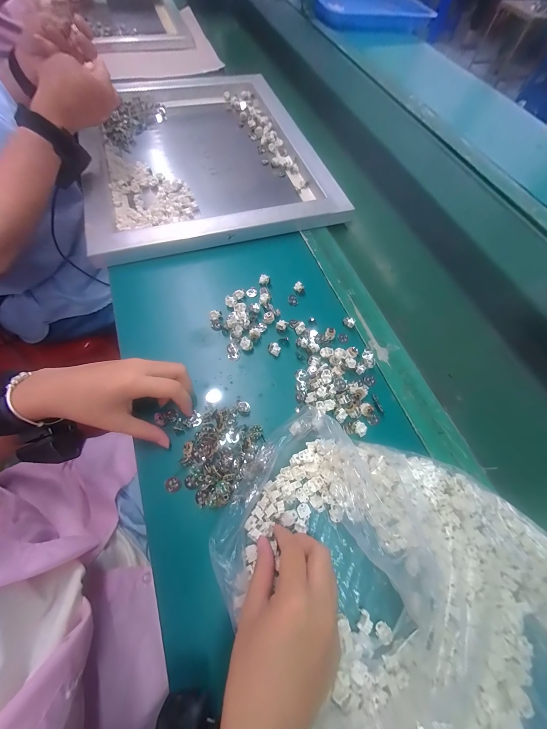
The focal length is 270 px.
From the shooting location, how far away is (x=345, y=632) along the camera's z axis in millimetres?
227

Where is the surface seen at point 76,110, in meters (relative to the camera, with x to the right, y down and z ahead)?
(-0.273, -0.350, 0.372)

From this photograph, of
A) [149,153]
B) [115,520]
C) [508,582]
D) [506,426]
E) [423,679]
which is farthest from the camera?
[149,153]

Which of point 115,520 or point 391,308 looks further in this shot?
point 391,308

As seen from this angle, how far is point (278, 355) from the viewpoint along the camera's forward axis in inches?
13.93

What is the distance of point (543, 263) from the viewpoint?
449mm

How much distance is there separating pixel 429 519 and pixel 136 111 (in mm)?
872

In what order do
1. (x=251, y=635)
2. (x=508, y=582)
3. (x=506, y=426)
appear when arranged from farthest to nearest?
(x=506, y=426) > (x=508, y=582) > (x=251, y=635)

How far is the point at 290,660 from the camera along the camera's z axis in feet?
0.535

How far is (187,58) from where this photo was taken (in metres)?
0.763

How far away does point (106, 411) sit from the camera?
0.834ft

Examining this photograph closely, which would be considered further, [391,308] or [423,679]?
[391,308]

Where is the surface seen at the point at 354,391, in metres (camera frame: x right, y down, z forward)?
(0.097, 0.032, 0.324)

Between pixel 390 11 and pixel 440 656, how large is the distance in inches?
65.47

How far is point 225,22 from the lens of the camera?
928 mm

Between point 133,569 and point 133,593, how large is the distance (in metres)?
0.022

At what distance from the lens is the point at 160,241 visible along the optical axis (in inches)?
15.54

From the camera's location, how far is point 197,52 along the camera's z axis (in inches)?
29.70

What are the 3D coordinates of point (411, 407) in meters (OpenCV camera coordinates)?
(0.169, 0.053, 0.330)

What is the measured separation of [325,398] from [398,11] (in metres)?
1.477

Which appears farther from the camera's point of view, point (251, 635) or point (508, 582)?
point (508, 582)

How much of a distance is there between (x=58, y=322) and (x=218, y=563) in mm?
573

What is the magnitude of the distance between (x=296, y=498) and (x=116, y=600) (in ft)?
0.765
